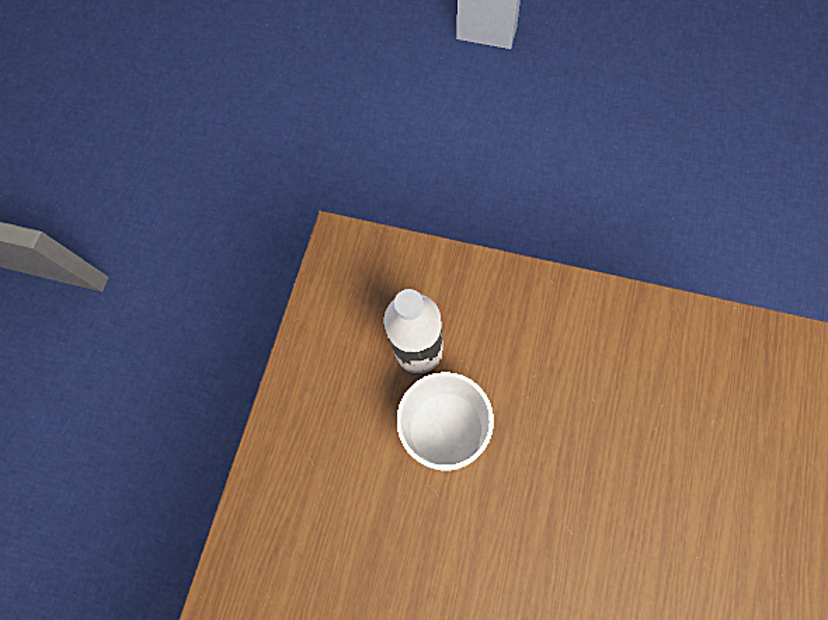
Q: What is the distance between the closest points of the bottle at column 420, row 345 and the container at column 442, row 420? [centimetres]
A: 2.4cm
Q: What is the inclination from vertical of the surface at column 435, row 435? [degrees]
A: 90°
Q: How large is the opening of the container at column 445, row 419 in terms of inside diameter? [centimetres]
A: 10.2cm
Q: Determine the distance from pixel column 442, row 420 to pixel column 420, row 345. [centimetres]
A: 15.0cm
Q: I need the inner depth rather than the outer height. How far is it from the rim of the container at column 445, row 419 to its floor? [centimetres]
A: 8.6cm
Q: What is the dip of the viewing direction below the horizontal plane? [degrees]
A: 71°
